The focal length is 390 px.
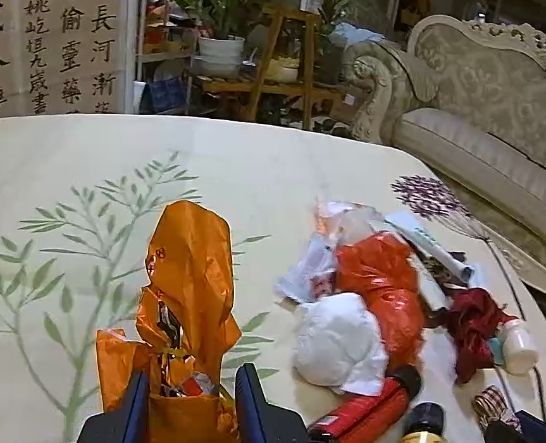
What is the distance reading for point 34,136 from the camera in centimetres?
36.2

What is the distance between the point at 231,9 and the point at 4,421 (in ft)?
4.40

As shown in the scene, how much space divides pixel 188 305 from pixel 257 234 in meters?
0.17

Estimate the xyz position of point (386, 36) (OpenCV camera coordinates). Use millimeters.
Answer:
(1266, -1968, 3672)

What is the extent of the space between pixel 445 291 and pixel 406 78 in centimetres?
153.4

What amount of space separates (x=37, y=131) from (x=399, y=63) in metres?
1.55

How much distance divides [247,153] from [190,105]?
125.1cm

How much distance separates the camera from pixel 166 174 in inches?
13.02

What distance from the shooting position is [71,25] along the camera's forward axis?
79.6cm

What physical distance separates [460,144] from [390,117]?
331 mm

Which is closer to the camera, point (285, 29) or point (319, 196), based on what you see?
point (319, 196)

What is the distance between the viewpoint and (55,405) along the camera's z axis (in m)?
0.14

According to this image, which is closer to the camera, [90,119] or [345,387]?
[345,387]

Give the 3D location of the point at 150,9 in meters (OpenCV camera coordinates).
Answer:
(-0.465, -0.939, 1.447)

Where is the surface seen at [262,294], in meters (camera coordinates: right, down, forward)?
(-0.006, 0.043, 0.229)

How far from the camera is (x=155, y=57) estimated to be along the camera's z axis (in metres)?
1.27

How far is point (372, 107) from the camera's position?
1662mm

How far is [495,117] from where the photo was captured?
183.6 cm

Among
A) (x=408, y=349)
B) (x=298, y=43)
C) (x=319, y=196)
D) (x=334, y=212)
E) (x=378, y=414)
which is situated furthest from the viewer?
(x=298, y=43)

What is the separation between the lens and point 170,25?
1425 mm

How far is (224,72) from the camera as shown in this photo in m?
1.22

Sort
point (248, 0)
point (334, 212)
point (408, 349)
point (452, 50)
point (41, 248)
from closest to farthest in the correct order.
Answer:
point (408, 349) → point (41, 248) → point (334, 212) → point (248, 0) → point (452, 50)
